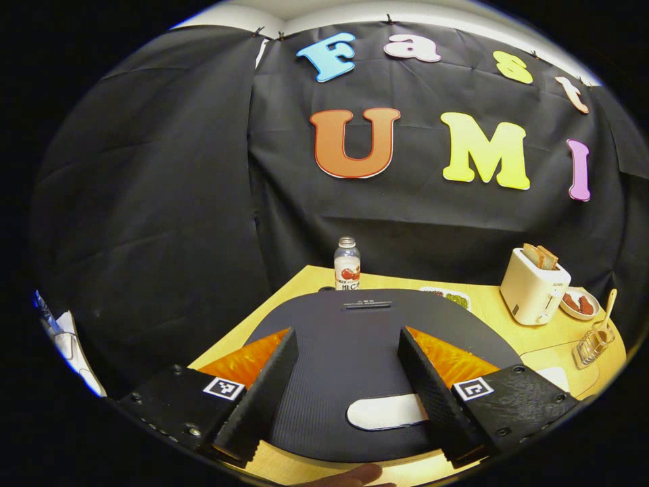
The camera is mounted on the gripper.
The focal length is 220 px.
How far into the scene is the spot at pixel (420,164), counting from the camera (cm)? Its depth is about 62 cm.
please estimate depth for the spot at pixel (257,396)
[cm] About 6 cm.
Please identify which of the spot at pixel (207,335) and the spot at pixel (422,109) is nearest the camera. The spot at pixel (422,109) is nearer the lens.
